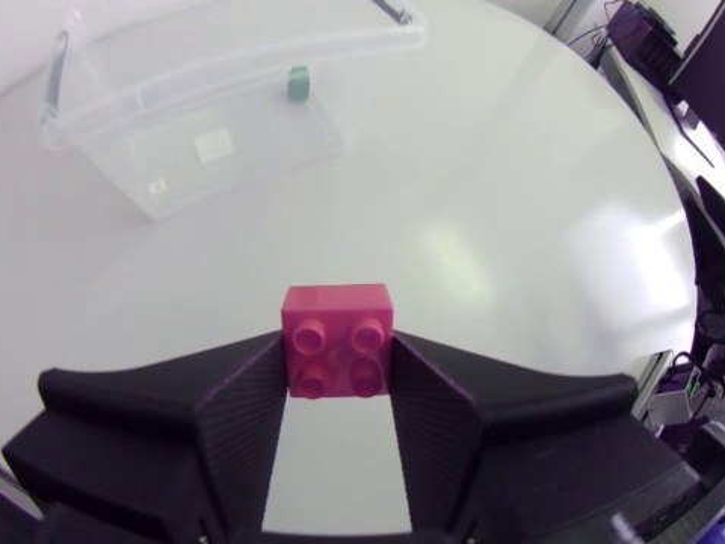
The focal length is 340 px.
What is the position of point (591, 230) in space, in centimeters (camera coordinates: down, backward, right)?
(-5.4, -42.0, 33.7)

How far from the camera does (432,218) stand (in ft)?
1.18

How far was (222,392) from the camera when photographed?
5.2 cm

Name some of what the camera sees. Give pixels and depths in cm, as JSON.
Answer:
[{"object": "pink brick", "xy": [339, 340], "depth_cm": 9.4}]

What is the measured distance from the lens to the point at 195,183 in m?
0.31

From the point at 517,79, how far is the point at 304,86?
1.319ft

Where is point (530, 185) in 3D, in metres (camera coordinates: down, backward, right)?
(-0.113, -0.416, 0.231)

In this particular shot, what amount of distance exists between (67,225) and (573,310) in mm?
594

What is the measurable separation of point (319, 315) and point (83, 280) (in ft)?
1.01

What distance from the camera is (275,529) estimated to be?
23.0cm

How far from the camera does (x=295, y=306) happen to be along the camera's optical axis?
94 millimetres

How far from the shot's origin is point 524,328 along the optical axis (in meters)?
0.34

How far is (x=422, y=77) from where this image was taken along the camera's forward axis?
0.44 m

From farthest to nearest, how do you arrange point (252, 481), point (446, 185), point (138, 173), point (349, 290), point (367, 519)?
point (446, 185), point (138, 173), point (367, 519), point (349, 290), point (252, 481)

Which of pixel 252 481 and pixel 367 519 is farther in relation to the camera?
pixel 367 519

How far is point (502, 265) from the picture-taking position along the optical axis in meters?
0.36

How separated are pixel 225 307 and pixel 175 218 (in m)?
0.10

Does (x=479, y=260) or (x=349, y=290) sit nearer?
(x=349, y=290)
